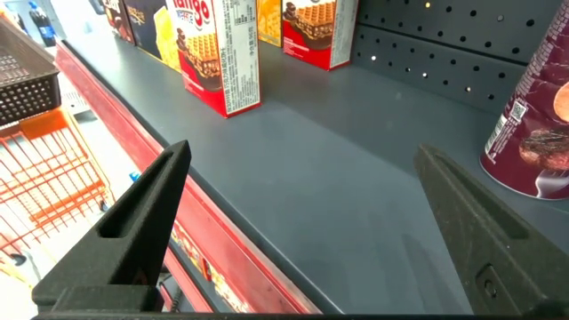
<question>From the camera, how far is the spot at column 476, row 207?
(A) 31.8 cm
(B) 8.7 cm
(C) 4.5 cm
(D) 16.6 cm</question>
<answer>B</answer>
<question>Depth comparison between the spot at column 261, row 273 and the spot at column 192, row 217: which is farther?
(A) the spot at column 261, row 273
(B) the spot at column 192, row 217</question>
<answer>B</answer>
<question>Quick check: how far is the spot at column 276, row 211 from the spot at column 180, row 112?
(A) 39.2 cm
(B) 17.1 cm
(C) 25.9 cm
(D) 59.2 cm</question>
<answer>B</answer>
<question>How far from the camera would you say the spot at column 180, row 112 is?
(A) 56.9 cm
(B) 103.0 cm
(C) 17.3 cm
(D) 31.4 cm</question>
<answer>D</answer>
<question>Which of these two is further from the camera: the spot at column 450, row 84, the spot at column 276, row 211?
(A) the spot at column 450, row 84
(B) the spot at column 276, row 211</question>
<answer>A</answer>
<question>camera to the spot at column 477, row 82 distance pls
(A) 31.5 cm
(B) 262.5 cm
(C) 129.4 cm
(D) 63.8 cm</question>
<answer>A</answer>
